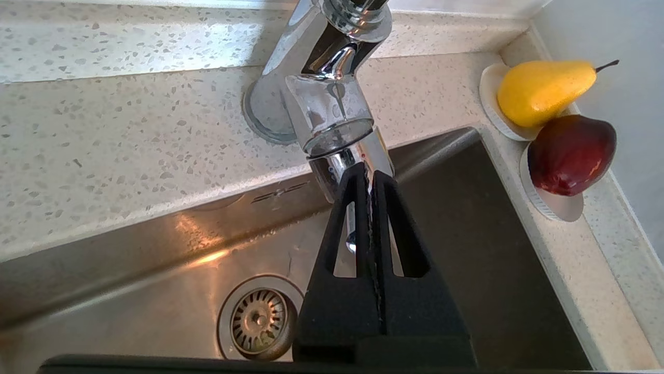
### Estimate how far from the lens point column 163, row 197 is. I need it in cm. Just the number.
20.3

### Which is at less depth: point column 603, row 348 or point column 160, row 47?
point column 160, row 47

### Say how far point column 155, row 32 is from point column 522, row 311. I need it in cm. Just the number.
47.9

